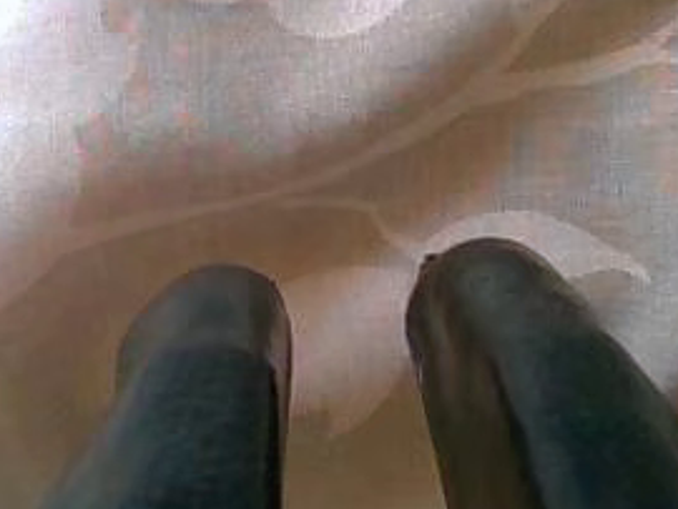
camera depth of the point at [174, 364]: 0.072 m
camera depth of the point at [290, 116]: 0.127 m
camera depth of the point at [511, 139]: 0.142 m
